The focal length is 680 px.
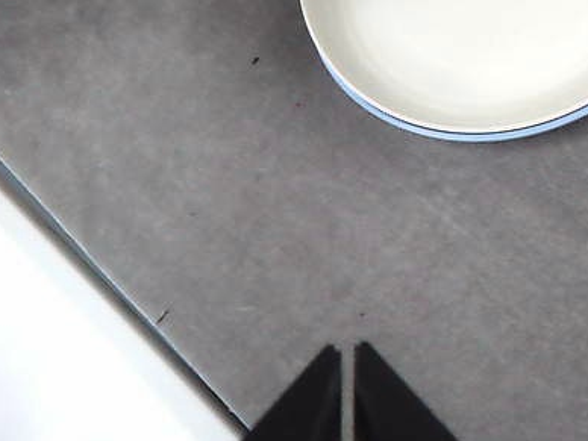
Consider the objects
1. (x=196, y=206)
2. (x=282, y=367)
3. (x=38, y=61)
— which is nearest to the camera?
(x=282, y=367)

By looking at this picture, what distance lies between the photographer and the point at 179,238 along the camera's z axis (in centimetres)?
39.4

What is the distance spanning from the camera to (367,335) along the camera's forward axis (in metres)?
0.339

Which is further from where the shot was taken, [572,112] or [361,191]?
[361,191]

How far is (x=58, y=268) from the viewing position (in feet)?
1.368

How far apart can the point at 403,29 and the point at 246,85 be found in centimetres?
9.9

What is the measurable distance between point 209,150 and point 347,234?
4.00 inches

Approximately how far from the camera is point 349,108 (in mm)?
377

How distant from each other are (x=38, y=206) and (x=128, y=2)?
0.475 feet

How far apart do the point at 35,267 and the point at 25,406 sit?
80mm

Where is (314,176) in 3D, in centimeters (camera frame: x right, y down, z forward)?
(1.1, -2.4, 37.3)

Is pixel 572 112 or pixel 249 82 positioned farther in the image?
pixel 249 82

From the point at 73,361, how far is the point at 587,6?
1.090ft

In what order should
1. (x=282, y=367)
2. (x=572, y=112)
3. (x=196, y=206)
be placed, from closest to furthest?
(x=572, y=112) < (x=282, y=367) < (x=196, y=206)

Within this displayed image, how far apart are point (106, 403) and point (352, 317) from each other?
142 mm

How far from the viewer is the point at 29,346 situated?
0.408m

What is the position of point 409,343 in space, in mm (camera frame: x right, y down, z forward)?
(56, 60, 330)

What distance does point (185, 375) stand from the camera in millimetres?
370

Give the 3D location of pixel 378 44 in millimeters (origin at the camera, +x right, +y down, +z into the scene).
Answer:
(46, -96, 366)

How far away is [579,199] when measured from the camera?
1.035ft

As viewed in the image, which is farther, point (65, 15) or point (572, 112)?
point (65, 15)

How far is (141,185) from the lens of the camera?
16.29 inches

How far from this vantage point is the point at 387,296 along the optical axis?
0.340m
